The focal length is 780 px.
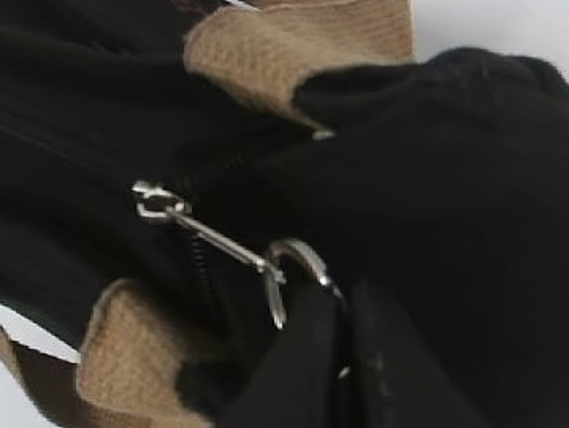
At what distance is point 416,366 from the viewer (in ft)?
0.31

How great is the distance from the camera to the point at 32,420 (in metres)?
0.40

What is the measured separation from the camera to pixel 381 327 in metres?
0.10

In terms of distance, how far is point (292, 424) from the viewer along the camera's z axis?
8.2 centimetres

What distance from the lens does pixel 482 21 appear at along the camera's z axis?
0.30m

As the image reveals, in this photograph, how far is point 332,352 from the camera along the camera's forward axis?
0.10 meters
